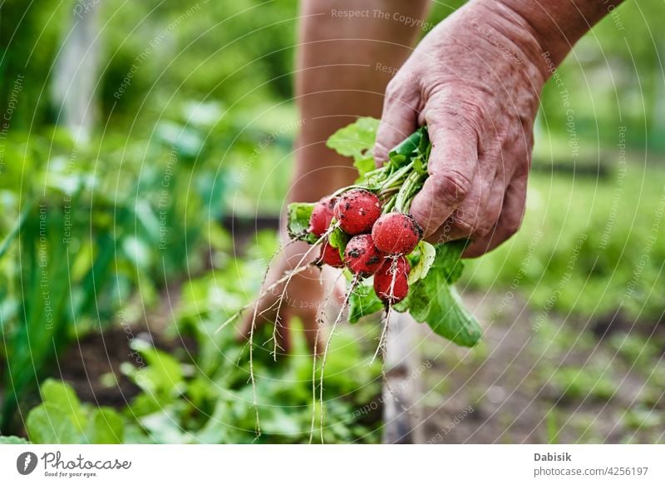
Query: Camera distance of the green radish leaf at (444,299)? Reply in plain English.
Result: Its depth is about 61.4 centimeters.
Query: Distance of the red radish at (396,233) from the lens? Reply in plain English.
Result: Depth: 54.2 centimeters.
Query: From the camera, how far is the point at (186,342)? Reply in plain English.
Result: About 90.7 centimeters from the camera.
Query: So how far away from us is the point at (437,213) in this picture? Reply in plain English.
Result: Around 55.8 centimeters.
